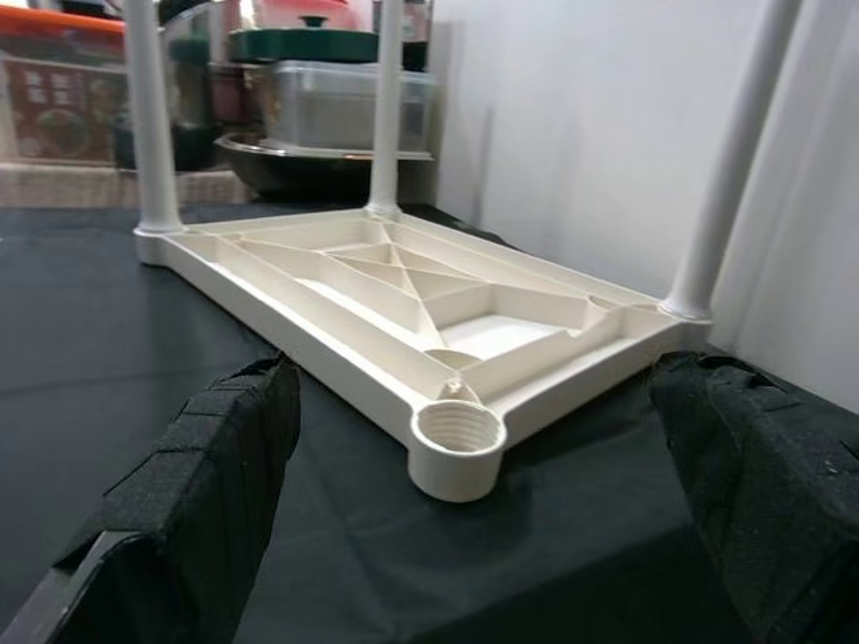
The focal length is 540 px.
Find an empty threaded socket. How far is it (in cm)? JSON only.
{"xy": [457, 435], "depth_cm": 30.5}
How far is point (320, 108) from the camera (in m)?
0.88
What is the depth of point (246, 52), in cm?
91.1
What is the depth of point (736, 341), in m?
0.53
